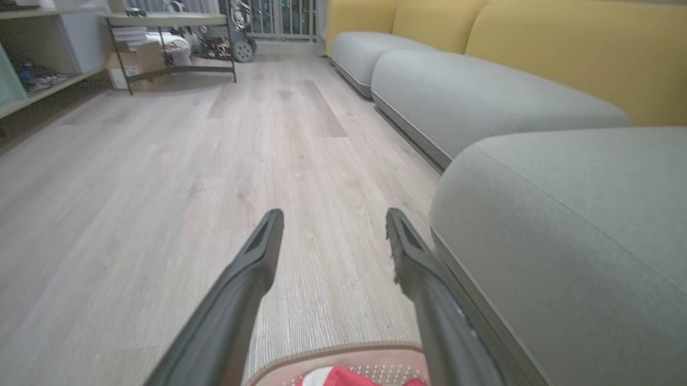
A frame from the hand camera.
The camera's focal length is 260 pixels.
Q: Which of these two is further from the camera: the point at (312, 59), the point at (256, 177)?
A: the point at (312, 59)
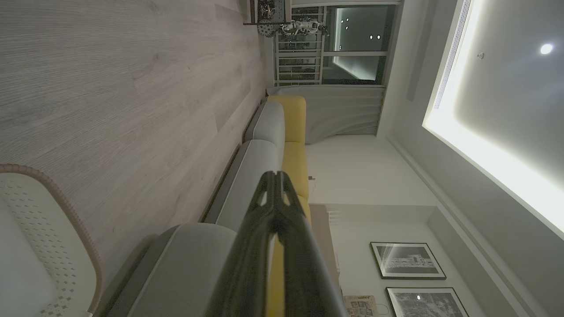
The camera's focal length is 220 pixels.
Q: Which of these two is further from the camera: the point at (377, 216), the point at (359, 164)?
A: the point at (359, 164)
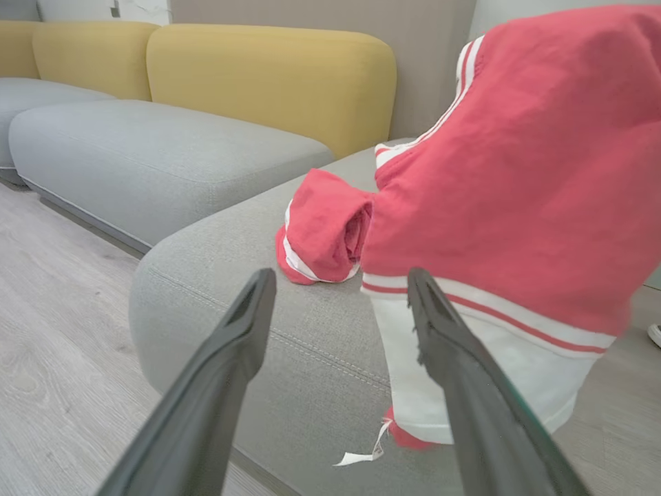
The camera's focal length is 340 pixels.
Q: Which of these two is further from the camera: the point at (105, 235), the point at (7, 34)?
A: the point at (7, 34)
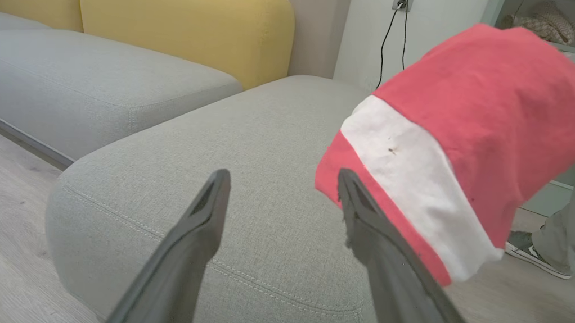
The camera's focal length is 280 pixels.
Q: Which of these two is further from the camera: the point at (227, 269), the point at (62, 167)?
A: the point at (62, 167)
